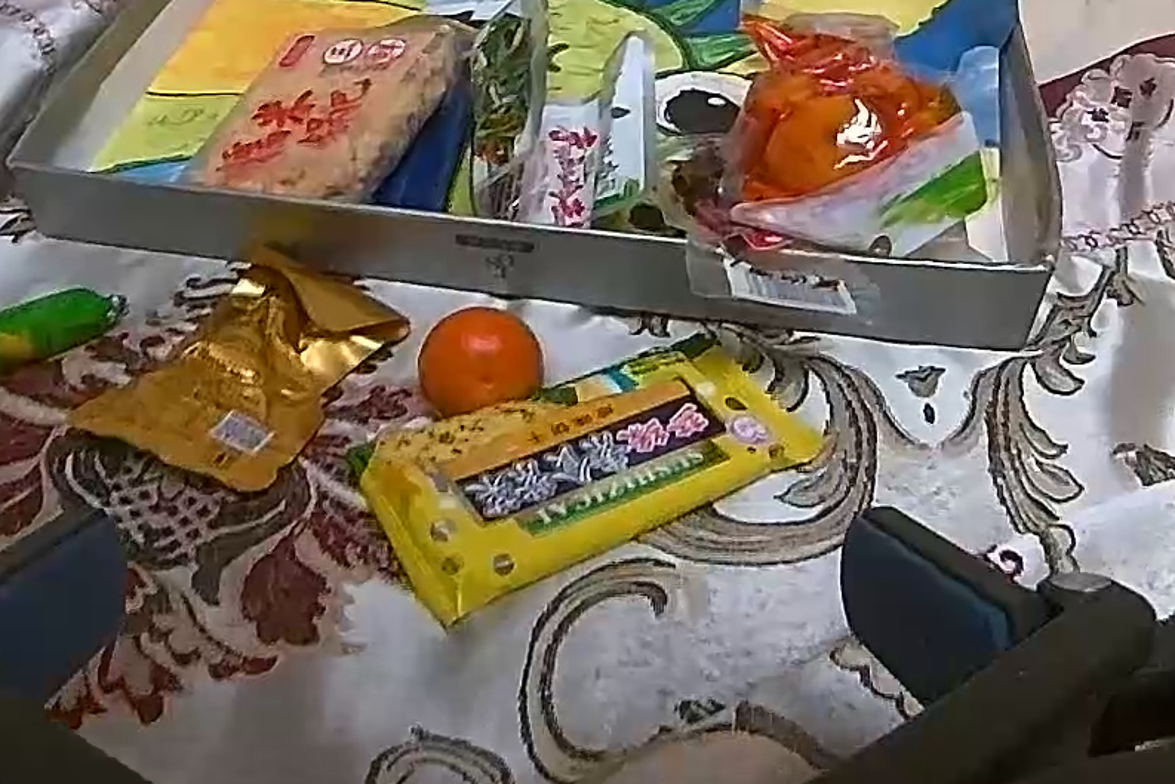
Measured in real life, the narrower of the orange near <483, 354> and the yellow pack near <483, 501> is the orange.
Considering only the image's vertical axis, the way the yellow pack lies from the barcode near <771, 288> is down.
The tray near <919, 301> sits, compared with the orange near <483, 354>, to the right in the photo.
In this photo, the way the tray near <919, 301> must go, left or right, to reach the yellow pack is left.
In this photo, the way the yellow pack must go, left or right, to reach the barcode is right.
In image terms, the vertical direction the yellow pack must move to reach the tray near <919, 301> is up.
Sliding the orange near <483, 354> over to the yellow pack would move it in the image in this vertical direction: down.
